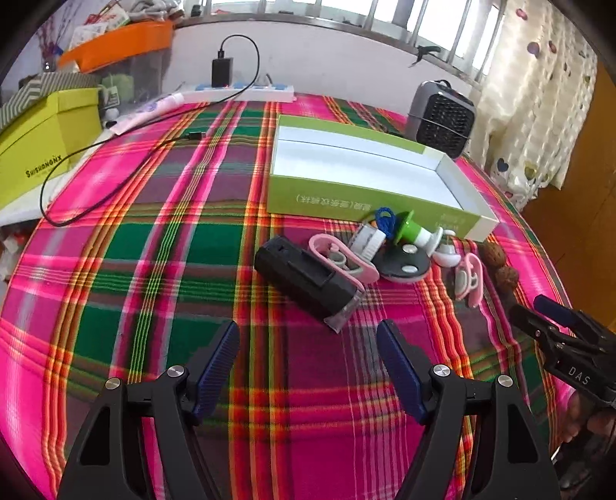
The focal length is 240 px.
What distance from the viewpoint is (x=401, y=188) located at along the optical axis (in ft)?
0.800

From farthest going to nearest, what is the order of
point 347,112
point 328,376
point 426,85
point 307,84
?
point 307,84 → point 347,112 → point 426,85 → point 328,376

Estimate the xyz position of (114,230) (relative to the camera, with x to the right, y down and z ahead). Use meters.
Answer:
(-0.160, -0.025, 0.146)

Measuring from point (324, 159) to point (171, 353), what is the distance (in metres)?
0.235

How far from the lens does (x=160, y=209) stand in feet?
0.551

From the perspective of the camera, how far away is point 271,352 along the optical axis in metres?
0.120

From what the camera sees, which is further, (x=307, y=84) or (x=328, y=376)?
(x=307, y=84)

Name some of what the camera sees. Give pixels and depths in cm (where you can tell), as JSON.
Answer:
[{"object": "black disc", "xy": [404, 265], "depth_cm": 14.9}, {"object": "blue cord", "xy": [385, 219]}, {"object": "power strip", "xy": [250, 93], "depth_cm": 36.3}, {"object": "white roll", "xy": [367, 239], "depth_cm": 15.1}, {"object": "grey heater", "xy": [442, 115], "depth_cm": 27.3}]

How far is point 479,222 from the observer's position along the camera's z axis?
192 millimetres

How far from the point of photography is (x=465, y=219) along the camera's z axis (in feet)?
0.618

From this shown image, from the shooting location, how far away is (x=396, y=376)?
0.086 meters

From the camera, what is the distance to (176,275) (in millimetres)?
137

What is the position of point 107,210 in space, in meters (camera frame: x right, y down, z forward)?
(-0.186, -0.047, 0.157)

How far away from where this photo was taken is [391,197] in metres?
0.170

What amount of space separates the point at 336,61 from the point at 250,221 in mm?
573

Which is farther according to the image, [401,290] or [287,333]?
[401,290]

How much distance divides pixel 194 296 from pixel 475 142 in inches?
34.95

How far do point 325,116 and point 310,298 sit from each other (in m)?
0.367
